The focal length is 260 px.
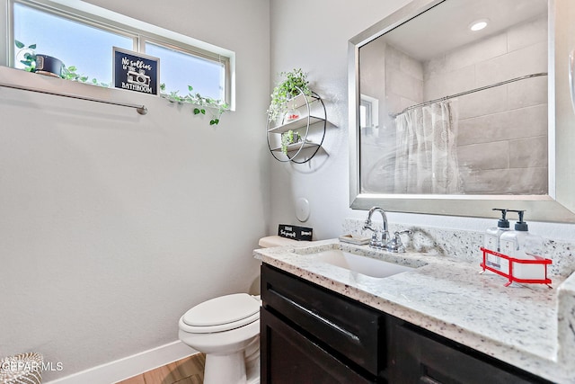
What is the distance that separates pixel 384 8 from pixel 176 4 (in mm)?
1360

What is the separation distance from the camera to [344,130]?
1507mm

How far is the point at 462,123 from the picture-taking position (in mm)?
1007

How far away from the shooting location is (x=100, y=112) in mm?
1531

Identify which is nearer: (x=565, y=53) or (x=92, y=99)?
(x=565, y=53)

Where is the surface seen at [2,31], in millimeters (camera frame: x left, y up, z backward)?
(1436, 805, -1332)

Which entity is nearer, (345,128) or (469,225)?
(469,225)

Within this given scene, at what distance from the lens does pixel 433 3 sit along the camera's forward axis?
1.08 metres

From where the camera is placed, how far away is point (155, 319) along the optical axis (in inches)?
67.0

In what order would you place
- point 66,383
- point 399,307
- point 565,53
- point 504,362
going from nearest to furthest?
point 504,362
point 399,307
point 565,53
point 66,383

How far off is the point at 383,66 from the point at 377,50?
0.09m

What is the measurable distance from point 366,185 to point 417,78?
20.9 inches

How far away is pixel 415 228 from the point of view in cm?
114

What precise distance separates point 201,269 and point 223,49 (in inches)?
63.5

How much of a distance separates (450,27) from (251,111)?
4.57 ft

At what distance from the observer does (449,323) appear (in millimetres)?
509

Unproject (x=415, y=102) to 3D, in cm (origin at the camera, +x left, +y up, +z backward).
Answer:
(-56, 39, -116)

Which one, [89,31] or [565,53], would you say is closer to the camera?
[565,53]

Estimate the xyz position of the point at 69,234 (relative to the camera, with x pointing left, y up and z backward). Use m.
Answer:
(1.19, -0.23, -1.45)

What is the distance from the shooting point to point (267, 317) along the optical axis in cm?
106

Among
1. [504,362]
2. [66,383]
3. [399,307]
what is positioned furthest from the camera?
[66,383]

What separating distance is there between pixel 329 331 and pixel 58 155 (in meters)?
1.62

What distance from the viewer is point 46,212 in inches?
54.9
